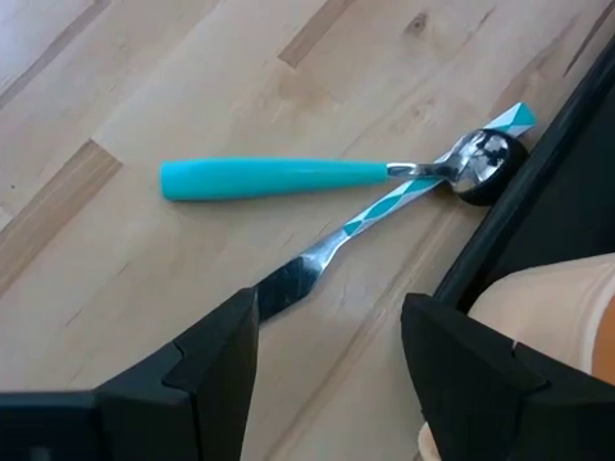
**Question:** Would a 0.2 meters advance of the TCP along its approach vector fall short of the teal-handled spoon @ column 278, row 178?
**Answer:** no

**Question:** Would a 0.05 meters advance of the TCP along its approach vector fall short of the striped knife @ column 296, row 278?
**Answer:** yes

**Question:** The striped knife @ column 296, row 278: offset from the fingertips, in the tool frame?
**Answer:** left 9 millimeters / down 34 millimeters / forward 87 millimeters

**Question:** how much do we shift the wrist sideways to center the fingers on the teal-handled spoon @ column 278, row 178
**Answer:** left 18 millimeters

